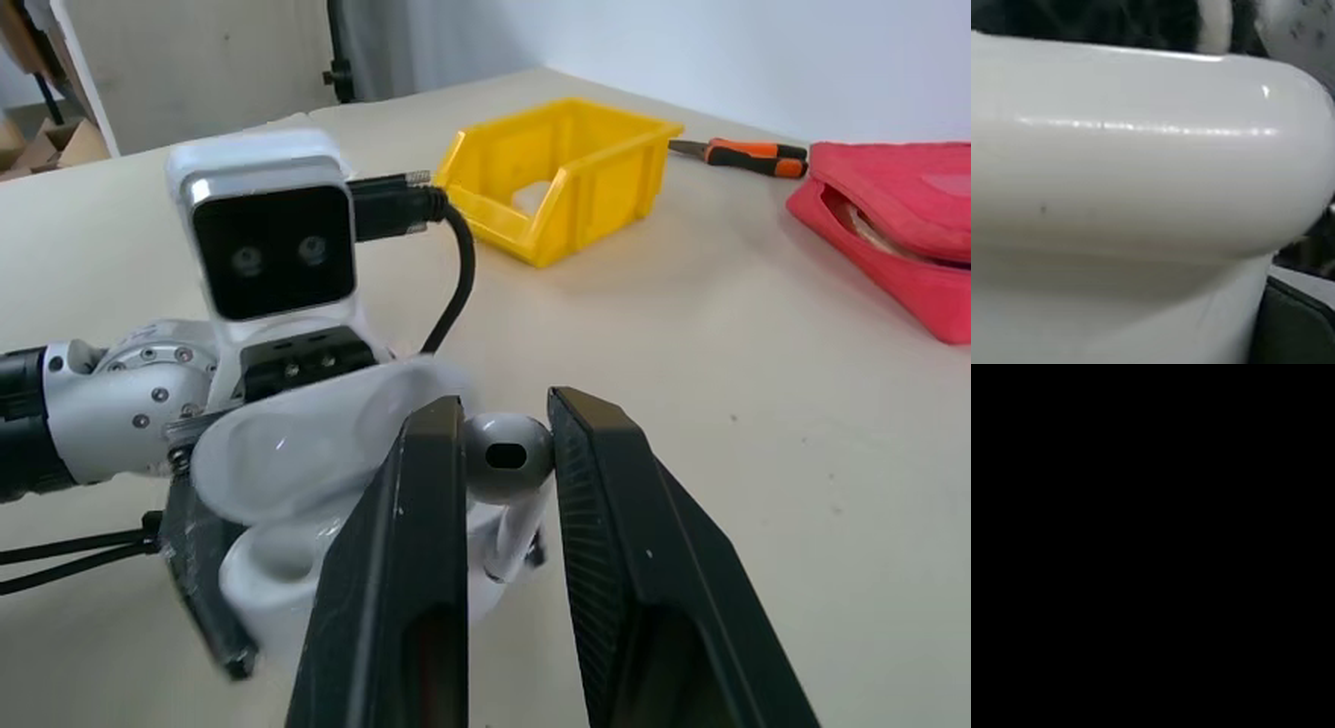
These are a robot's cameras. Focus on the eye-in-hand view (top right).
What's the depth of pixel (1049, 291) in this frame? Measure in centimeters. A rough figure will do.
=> 8 cm.
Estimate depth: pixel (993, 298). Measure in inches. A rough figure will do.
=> 3 in.
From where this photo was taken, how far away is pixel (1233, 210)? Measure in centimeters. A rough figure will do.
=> 8 cm.
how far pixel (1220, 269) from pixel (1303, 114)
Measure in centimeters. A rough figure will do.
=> 2 cm.
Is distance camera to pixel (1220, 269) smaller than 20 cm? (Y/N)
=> Y.
